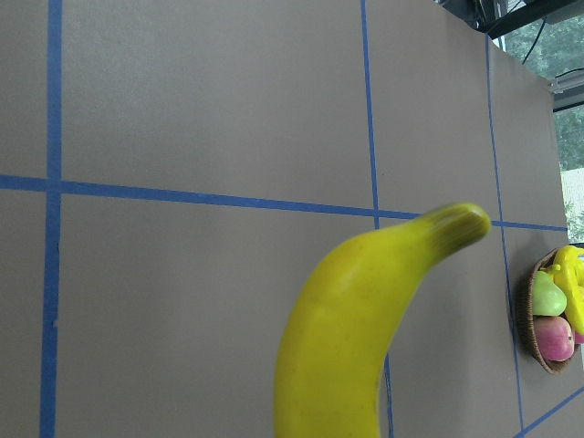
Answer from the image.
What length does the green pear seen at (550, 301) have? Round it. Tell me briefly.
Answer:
About 3 in, I think.
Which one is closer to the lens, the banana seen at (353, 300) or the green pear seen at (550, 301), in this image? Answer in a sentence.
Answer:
Pretty sure it's the banana.
